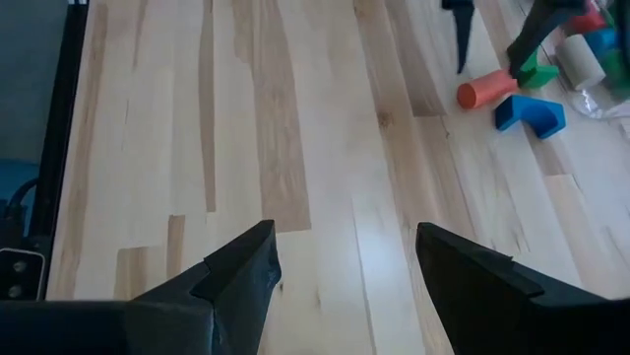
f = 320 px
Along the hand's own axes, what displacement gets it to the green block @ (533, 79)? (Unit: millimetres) The hand-frame displacement from the fingertips to the green block @ (533, 79) is 244 millimetres right, 34 millimetres up and 303 millimetres forward.
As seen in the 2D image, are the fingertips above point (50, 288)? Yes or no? Yes.
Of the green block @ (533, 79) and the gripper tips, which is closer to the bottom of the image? The gripper tips are nearer the bottom of the image than the green block @ (533, 79).
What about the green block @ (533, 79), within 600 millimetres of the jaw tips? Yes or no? Yes
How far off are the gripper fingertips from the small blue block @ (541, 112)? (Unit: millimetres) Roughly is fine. Measured at the fingertips, my distance to the small blue block @ (541, 112) is 355 millimetres.
